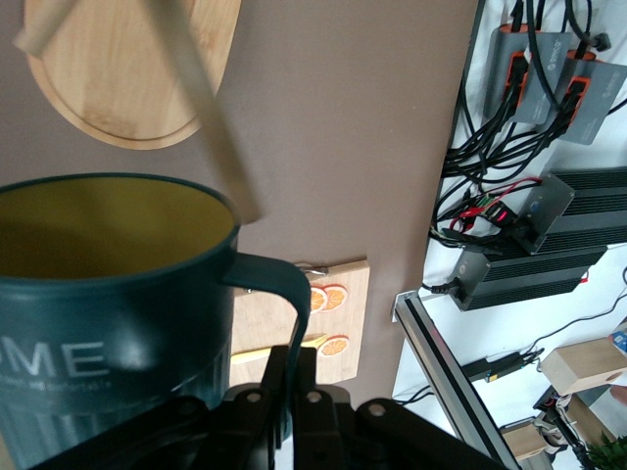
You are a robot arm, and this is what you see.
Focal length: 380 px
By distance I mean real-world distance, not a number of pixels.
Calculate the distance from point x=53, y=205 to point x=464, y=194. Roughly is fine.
approx. 50 cm

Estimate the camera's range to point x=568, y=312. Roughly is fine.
approx. 90 cm

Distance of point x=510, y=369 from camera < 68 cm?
no

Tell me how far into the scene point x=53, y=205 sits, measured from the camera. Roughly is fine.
approx. 13 cm

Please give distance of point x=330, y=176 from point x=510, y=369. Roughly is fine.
approx. 85 cm

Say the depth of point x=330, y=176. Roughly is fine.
approx. 44 cm

